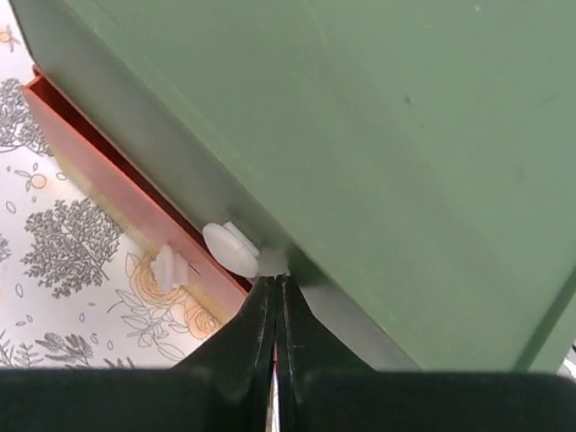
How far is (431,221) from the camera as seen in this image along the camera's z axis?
13.6cm

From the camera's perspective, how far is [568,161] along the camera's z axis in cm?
15.7

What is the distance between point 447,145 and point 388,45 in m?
0.034

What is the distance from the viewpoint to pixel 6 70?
30.1 cm

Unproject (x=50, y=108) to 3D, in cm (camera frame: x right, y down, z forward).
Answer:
(-8.3, -3.8, 16.6)

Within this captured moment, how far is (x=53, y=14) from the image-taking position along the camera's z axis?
115 mm

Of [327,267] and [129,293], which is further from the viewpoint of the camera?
[129,293]

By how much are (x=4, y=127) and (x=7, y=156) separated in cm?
1.9

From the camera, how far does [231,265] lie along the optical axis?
0.486 feet

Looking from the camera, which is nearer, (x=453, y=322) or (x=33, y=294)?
(x=453, y=322)

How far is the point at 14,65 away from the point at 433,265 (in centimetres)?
29.6

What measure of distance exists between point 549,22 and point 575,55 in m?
0.014

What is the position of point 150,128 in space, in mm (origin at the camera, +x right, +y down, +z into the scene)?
(-37, -24, 130)

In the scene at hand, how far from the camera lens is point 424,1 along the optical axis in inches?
5.73

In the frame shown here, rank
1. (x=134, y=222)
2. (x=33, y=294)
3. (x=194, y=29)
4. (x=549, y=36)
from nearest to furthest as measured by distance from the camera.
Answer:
(x=194, y=29) → (x=549, y=36) → (x=134, y=222) → (x=33, y=294)

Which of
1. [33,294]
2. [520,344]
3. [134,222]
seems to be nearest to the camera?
[520,344]

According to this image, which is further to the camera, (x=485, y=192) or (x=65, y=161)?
(x=65, y=161)

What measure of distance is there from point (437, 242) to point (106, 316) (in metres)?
0.237

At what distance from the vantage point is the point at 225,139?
11.8cm

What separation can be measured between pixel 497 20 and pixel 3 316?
0.297 meters

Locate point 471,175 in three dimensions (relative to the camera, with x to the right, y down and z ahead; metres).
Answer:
(0.054, -0.012, 0.143)

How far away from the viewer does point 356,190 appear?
12.9cm

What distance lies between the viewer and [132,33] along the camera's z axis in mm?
114
